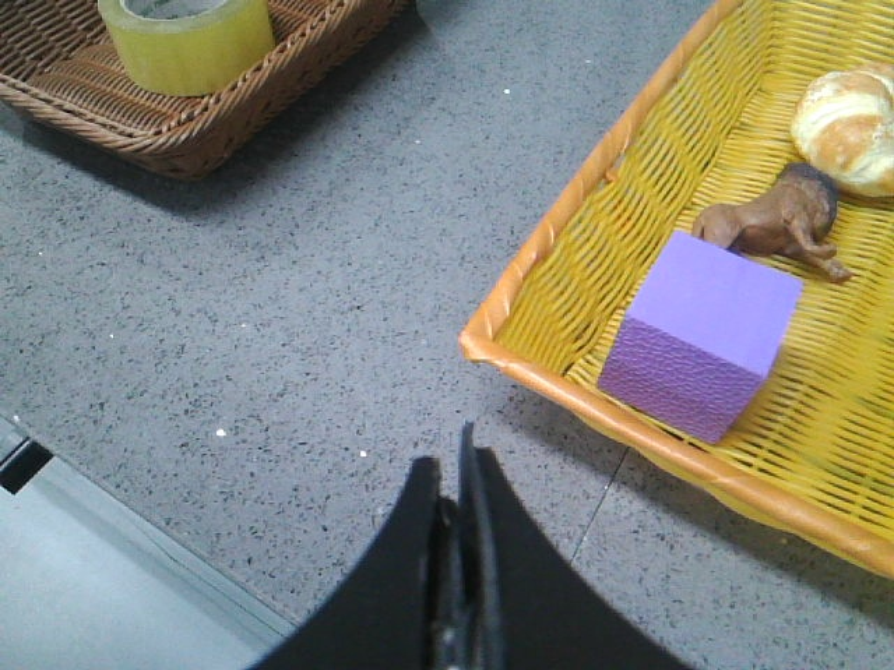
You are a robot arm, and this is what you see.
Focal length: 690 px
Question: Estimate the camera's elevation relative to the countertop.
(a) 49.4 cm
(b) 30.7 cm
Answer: b

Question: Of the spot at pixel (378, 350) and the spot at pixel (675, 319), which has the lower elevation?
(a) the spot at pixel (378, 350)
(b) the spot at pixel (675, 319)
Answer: a

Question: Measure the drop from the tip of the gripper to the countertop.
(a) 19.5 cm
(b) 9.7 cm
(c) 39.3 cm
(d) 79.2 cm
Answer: a

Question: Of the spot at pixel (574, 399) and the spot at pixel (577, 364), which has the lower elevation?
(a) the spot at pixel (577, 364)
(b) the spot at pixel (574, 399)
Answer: a

